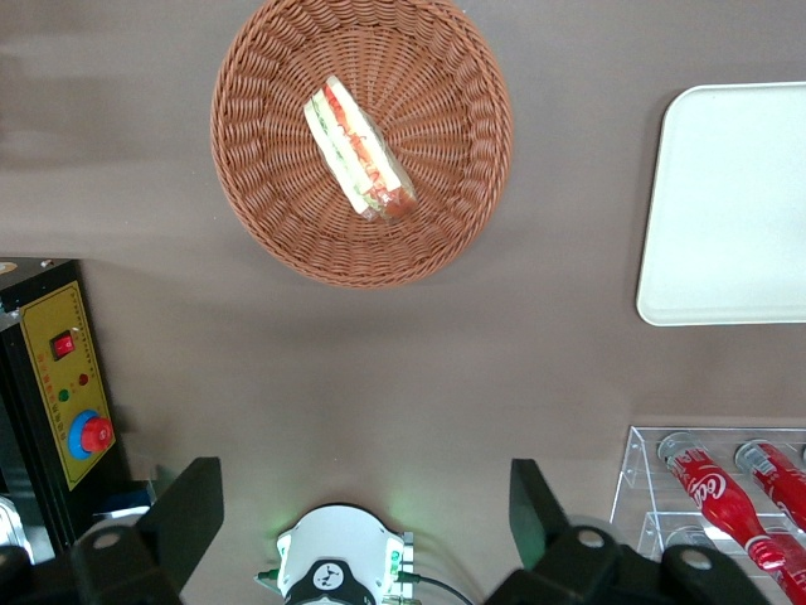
Prompt: I need the distance between the fingertips and the round reddish-brown basket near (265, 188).
[A] 26.8 centimeters
[B] 67.9 centimeters
[C] 42.7 centimeters
Response: [C]

Prompt: Is the sandwich within a radius of 20 centimeters around the gripper fingertips?
[A] No
[B] Yes
Response: [A]

